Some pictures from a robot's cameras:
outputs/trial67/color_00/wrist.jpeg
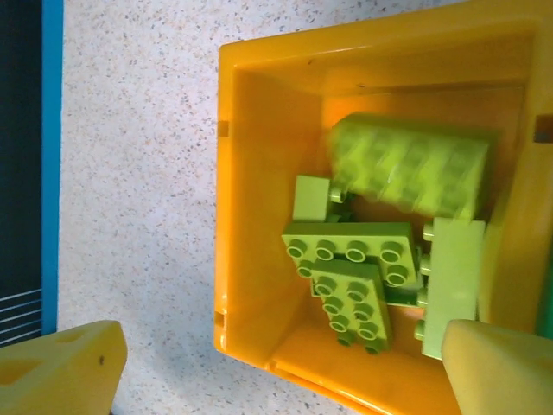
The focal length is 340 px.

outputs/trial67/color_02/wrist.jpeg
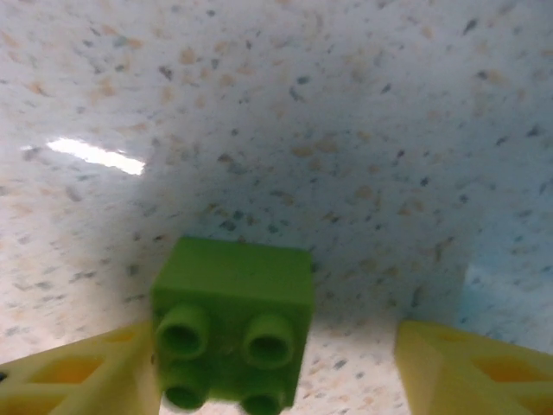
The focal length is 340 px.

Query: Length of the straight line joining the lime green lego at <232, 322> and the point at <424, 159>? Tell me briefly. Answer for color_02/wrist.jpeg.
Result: Just about 51 millimeters.
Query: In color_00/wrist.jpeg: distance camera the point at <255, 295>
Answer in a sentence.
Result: I'd say 175 millimeters.
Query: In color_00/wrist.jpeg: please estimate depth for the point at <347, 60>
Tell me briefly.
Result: Somewhere near 120 millimeters.
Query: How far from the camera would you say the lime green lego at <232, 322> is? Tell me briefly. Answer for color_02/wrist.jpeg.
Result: 66 millimeters or so.
